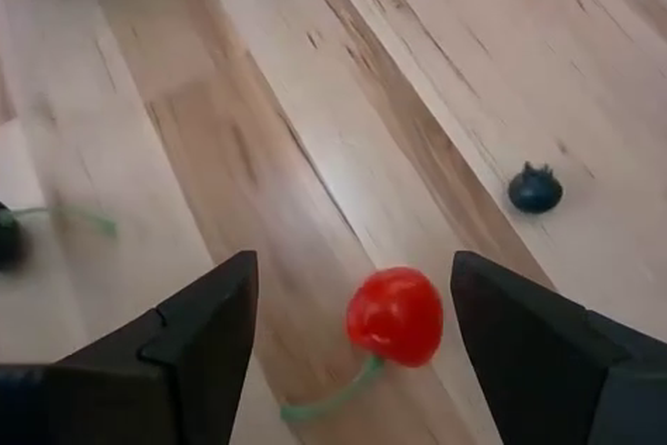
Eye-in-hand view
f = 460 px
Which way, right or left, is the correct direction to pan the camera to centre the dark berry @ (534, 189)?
right
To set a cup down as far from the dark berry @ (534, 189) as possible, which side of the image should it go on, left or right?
left
